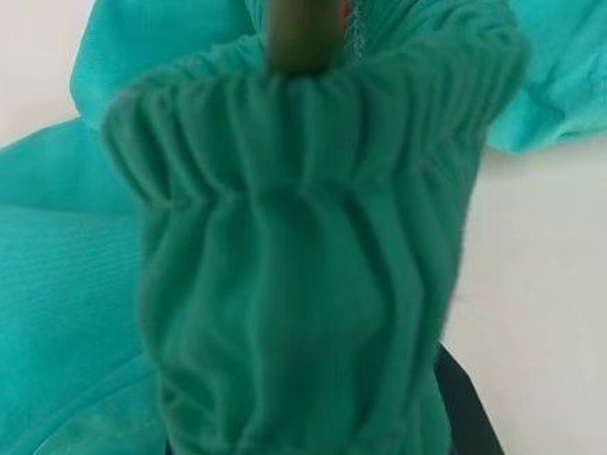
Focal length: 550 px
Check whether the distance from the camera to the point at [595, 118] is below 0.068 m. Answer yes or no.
no
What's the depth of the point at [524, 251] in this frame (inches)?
5.6
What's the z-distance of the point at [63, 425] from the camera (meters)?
0.114
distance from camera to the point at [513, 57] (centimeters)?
6.5
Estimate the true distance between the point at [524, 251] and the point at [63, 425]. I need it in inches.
4.6
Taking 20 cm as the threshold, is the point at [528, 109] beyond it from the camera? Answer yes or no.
no
